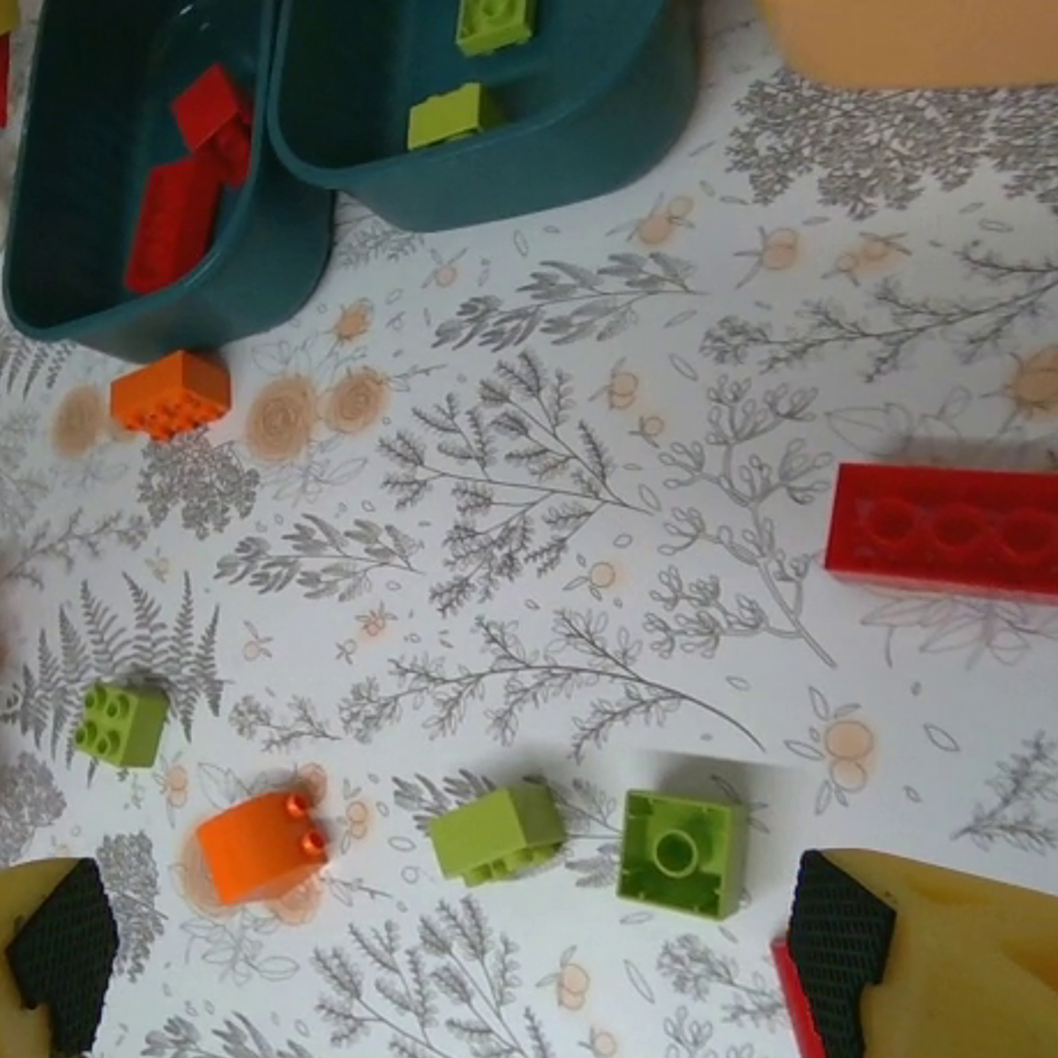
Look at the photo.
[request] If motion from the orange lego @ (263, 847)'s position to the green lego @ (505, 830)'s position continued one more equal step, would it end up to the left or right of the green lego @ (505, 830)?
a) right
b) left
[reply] a
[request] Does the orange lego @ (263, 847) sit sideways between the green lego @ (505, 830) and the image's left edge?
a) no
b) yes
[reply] b
